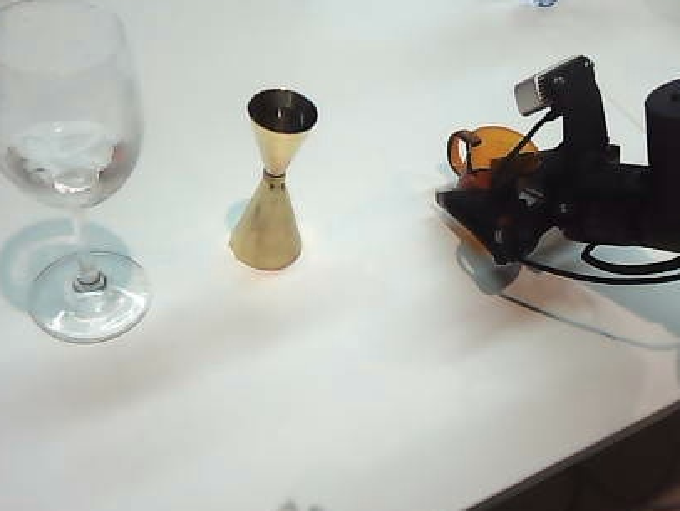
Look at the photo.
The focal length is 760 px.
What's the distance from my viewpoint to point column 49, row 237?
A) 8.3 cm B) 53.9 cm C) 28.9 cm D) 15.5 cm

B

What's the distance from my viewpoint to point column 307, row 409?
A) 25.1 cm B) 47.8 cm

B

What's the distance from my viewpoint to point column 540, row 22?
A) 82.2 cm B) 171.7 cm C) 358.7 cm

A

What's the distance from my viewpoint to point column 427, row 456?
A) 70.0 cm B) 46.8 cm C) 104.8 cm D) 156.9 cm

B

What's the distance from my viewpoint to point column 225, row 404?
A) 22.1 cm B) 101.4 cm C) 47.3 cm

C

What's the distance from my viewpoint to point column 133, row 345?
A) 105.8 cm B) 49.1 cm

B

